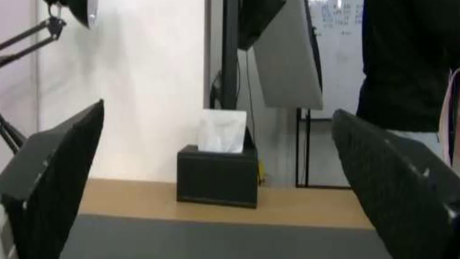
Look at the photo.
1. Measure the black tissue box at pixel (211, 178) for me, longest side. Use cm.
Around 19.4 cm long.
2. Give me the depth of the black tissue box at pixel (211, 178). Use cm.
Roughly 72.7 cm.
